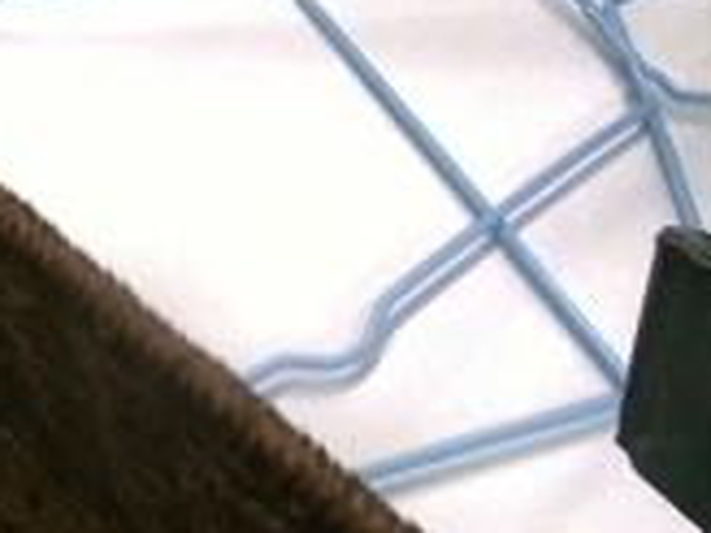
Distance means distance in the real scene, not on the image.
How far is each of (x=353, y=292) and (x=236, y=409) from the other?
6.49 inches

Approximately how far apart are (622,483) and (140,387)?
6.18 inches

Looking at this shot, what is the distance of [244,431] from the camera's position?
0.119 m

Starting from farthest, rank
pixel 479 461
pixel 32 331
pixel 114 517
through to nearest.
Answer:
pixel 479 461 → pixel 114 517 → pixel 32 331

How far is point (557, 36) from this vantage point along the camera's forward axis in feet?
1.202

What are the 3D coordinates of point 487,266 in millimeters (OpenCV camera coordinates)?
(38, 1, 294)

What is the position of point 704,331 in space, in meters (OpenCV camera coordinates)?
(0.032, 0.006, 0.093)

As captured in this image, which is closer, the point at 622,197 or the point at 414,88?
the point at 622,197

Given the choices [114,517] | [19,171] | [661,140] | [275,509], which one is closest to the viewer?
[275,509]

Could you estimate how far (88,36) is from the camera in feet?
1.160

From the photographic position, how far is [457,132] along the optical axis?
0.331 meters

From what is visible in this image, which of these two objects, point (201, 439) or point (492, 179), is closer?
point (201, 439)

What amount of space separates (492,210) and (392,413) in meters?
0.080

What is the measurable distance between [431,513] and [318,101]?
0.158 meters

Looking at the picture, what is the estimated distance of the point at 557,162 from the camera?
1.035ft

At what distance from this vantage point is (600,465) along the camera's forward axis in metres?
0.253

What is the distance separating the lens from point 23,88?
0.333 meters

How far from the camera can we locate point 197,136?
32.3cm

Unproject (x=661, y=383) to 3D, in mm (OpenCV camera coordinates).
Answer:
(30, 12, 99)

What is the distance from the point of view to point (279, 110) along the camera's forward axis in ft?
1.091

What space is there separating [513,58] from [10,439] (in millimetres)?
223

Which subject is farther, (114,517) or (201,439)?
(114,517)

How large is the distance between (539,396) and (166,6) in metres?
0.210
